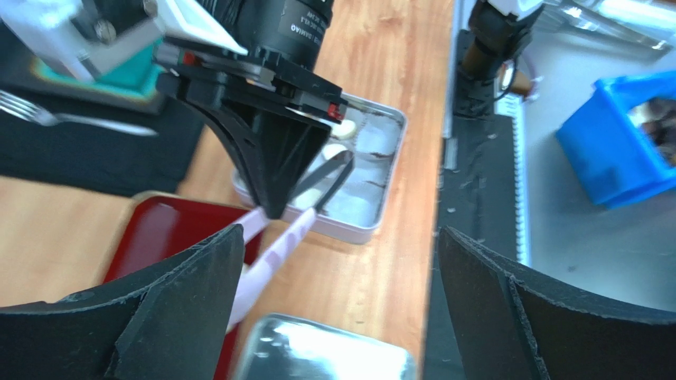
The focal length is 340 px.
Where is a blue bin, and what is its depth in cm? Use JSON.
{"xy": [623, 170], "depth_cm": 44.4}
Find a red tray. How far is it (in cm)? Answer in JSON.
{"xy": [172, 222], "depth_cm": 42.1}
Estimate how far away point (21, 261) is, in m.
0.39
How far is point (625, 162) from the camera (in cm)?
43.8
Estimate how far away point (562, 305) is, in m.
0.07
